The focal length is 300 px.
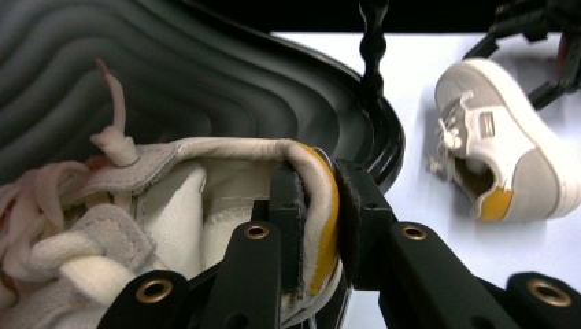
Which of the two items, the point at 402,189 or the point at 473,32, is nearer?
the point at 402,189

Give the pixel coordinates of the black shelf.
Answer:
[206, 67]

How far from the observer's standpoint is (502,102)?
238mm

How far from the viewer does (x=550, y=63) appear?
0.34m

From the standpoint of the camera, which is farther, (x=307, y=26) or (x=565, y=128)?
(x=307, y=26)

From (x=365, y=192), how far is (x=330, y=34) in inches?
17.42

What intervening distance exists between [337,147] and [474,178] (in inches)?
5.32

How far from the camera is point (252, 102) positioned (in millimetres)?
206

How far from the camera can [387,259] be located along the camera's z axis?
0.234 feet

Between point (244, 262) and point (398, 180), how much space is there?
0.26m

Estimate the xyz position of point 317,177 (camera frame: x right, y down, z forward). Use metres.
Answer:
(0.008, 0.004, 0.092)

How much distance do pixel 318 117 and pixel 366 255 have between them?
0.14 metres

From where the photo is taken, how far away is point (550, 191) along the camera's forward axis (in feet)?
0.68

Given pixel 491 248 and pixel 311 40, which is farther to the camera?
pixel 311 40

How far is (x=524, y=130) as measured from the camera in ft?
0.73

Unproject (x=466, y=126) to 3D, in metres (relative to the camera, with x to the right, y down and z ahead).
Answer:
(0.144, -0.031, 0.242)

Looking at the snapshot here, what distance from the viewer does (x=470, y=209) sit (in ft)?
0.85

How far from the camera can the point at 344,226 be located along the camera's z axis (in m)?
0.09
